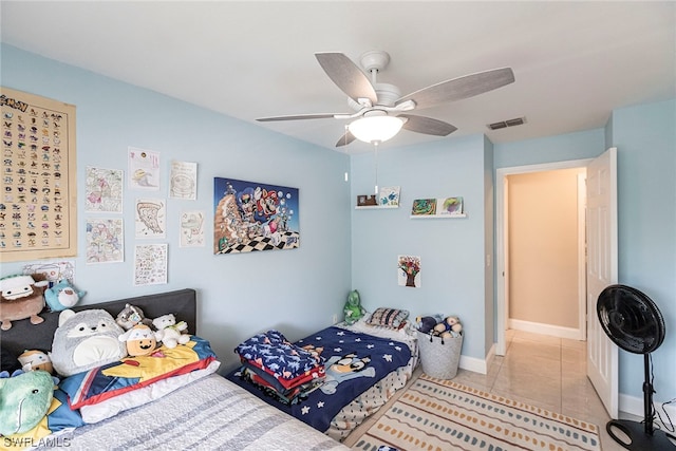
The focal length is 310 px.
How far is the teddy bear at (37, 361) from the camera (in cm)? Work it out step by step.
Endpoints: (18, 360), (51, 362)
True size ≈ 16.5 cm
Apparent size = √((51 − 18)² + (362 − 360)²) = 33 px
Distance from the camera = focal length × true size ÷ apparent size = 310 × 16.5 ÷ 33 = 155.0 cm
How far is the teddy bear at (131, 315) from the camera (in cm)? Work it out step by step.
Endpoints: (125, 304), (150, 326)
True size ≈ 19.7 cm
Apparent size = √((150 − 125)² + (326 − 304)²) = 33 px
Distance from the camera = focal length × true size ÷ apparent size = 310 × 19.7 ÷ 33 = 185.1 cm
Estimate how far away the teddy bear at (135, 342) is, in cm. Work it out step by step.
Endpoints: (125, 349), (155, 333)
True size ≈ 18.8 cm
Apparent size = √((155 − 125)² + (349 − 333)²) = 34 px
Distance from the camera = focal length × true size ÷ apparent size = 310 × 18.8 ÷ 34 = 171.4 cm
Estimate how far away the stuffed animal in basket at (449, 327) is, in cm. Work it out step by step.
Endpoints: (432, 330), (462, 330)
True size ≈ 30.4 cm
Apparent size = 462 − 432 = 30 px
Distance from the camera = focal length × true size ÷ apparent size = 310 × 30.4 ÷ 30 = 314.1 cm
